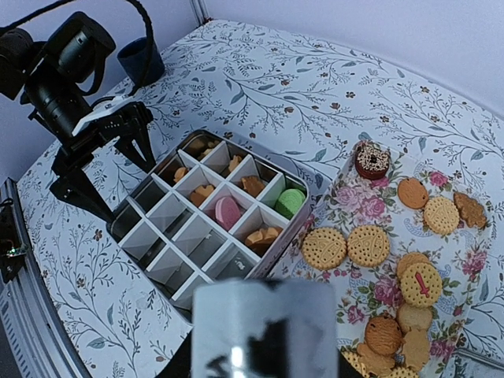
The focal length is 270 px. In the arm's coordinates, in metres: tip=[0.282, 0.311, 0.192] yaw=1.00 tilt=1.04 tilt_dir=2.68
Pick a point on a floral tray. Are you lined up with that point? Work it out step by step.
Floral tray: pixel (356, 201)
Where the gripper would land if lowered vertically: (256, 324)
Offset right in the picture: about 0.091 m
Offset up in the picture: about 0.145 m
Picture right, in the arm's axes = (cos(yaw), sin(yaw)) = (cos(1.00), sin(1.00)) = (0.540, 0.841)
Picture up, in the arm's axes = (-sin(yaw), cos(yaw)) = (-0.841, 0.540)
Move = offset right * picture right + offset up * picture up = 0.091 * (0.540, 0.841) + 0.145 * (-0.841, 0.540) = (-0.073, 0.155) m
New position = tip + move = (0.282, 0.311) + (-0.073, 0.155) = (0.209, 0.466) m
Length of the move = sqrt((-0.073)^2 + 0.155^2) = 0.171 m
Lined up (within 0.02 m)? 0.171 >= 0.02, so no
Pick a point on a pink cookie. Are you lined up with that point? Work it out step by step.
Pink cookie: pixel (228, 214)
Where the gripper would land if lowered vertically: (256, 324)
Offset right in the picture: about -0.053 m
Offset up in the picture: about 0.125 m
Picture right, in the arm's axes = (cos(yaw), sin(yaw)) = (cos(1.00), sin(1.00)) = (0.540, 0.841)
Picture up, in the arm's axes = (-sin(yaw), cos(yaw)) = (-0.841, 0.540)
Move = offset right * picture right + offset up * picture up = -0.053 * (0.540, 0.841) + 0.125 * (-0.841, 0.540) = (-0.134, 0.023) m
New position = tip + move = (0.282, 0.311) + (-0.134, 0.023) = (0.148, 0.334) m
Length of the move = sqrt((-0.134)^2 + 0.023^2) = 0.136 m
Lined up (within 0.02 m)? 0.136 >= 0.02, so no
